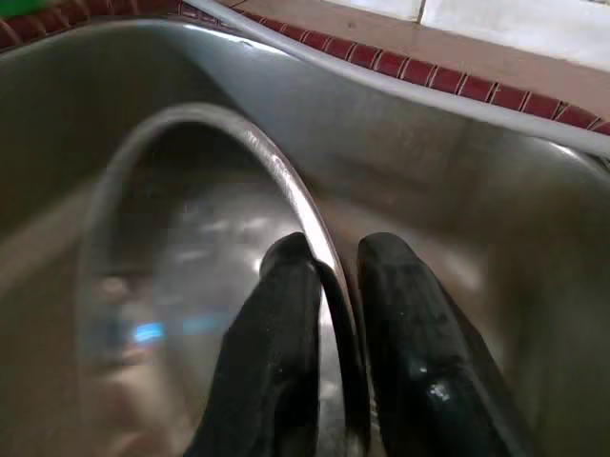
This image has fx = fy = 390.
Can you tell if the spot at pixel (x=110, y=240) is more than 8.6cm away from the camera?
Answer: Yes
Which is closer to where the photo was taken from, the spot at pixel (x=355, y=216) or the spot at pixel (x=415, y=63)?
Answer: The spot at pixel (x=415, y=63)
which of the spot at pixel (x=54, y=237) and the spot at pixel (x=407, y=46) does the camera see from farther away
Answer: The spot at pixel (x=54, y=237)
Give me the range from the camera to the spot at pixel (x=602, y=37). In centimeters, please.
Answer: 25.2cm
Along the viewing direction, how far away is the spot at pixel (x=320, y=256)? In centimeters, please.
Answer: 8.4cm
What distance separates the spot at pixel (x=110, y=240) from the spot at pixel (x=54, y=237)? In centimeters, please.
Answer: 19.9cm
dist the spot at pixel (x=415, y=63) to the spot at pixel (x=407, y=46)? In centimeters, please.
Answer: 2.7cm
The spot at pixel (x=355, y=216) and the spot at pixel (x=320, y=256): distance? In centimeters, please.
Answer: 25.7cm
